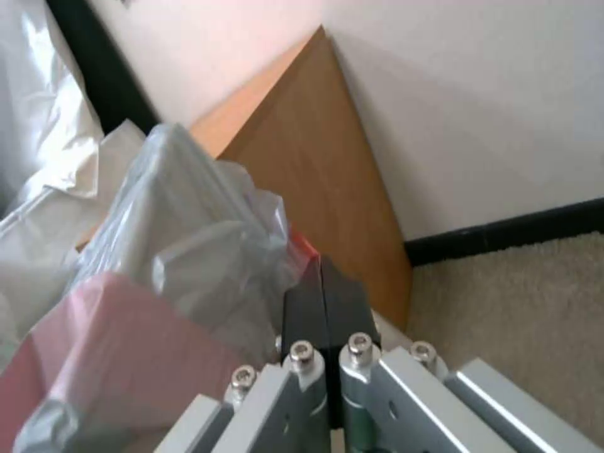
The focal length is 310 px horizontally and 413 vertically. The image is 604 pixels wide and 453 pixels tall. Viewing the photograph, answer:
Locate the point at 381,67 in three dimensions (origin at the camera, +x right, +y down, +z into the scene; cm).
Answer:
(13.3, -20.8, 51.7)

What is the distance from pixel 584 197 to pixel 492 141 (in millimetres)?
165

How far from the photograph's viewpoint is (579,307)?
47.2 centimetres

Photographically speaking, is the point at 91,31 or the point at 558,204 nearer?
the point at 558,204

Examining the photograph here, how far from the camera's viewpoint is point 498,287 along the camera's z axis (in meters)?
0.56

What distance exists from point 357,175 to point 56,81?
2.067 ft

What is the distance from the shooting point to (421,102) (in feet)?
1.71

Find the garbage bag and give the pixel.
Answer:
(189, 251)

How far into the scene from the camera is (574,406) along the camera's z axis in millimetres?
409

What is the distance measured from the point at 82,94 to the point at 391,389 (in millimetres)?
788

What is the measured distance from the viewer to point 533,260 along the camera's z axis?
1.813 feet

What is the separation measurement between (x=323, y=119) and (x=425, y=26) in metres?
0.19

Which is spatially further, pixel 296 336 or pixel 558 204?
pixel 558 204

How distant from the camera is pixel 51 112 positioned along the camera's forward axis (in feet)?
2.04

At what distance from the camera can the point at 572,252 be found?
52.3 cm

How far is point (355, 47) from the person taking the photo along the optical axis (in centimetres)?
51.7

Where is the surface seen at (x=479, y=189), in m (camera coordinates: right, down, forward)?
(0.326, -0.056, 0.563)
